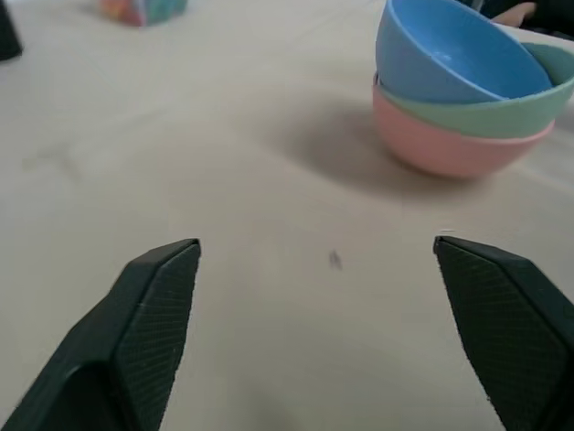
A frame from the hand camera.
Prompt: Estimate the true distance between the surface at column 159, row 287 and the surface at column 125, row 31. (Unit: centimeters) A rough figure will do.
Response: Straight line: 53 cm.

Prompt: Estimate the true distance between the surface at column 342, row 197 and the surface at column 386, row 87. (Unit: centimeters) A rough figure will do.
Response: Straight line: 8 cm.

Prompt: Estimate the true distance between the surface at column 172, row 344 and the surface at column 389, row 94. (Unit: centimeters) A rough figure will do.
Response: Straight line: 23 cm.

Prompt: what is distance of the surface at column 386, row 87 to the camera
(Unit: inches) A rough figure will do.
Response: 10 in from the camera.

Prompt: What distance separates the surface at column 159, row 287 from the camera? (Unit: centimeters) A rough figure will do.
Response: Somewhere near 7 cm.

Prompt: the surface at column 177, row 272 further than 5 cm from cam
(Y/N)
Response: Y

